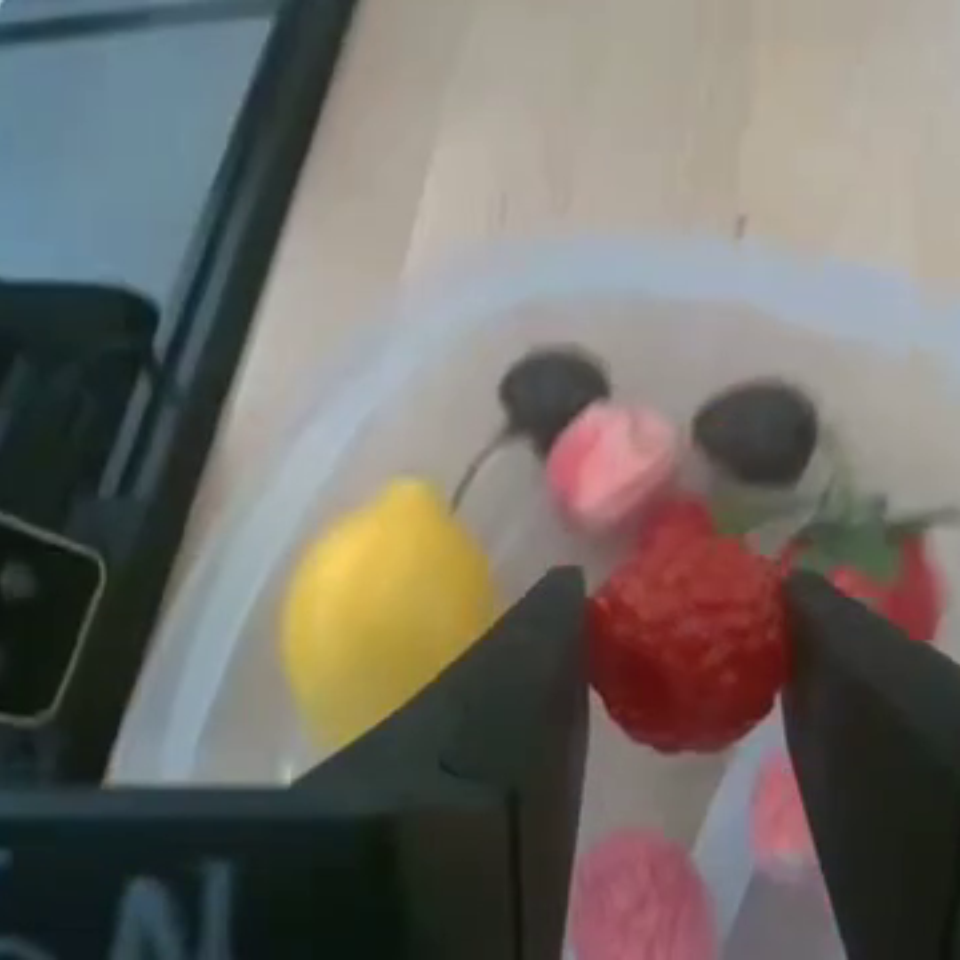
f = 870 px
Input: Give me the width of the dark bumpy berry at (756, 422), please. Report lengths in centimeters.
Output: About 2.6cm.
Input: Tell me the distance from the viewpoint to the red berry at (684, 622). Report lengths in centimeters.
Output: About 9.4cm.
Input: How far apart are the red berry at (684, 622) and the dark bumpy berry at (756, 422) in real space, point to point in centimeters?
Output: About 9.3cm.
